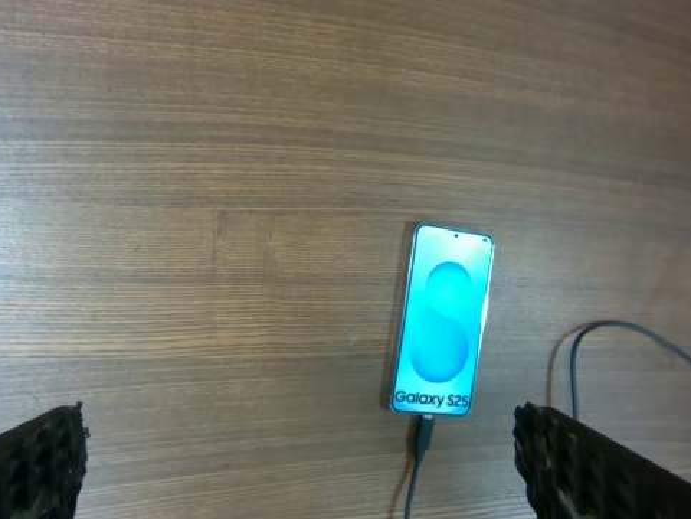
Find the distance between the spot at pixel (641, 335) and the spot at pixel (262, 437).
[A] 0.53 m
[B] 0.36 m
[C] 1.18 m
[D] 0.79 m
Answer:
B
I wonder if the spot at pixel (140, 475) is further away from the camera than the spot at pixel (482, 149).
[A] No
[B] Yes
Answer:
A
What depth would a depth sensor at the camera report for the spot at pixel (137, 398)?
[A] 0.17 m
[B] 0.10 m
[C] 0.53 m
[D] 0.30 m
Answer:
D
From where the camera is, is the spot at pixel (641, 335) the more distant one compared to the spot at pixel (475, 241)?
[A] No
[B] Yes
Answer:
B
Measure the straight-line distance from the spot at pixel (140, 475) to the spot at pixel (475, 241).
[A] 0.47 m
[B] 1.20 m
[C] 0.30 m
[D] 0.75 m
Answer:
C
